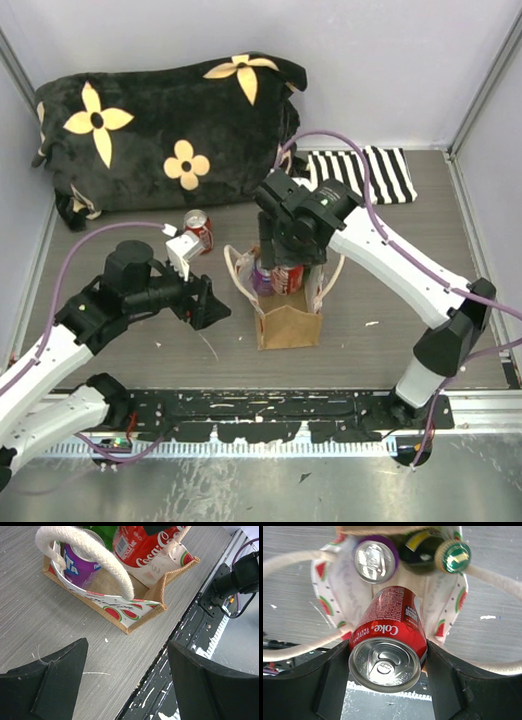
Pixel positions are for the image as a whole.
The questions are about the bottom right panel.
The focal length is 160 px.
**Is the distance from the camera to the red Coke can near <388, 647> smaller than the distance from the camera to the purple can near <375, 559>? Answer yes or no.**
Yes.

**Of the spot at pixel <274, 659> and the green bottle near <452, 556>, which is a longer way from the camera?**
The farther one is the spot at pixel <274, 659>.

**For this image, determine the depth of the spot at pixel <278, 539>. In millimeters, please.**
Looks like 312 mm.

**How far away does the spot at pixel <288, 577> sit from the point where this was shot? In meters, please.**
Estimated at 0.345 m.

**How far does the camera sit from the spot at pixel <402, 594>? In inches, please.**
Roughly 6.0 in from the viewpoint.

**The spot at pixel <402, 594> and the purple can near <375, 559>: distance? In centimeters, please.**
Just about 8.3 cm.

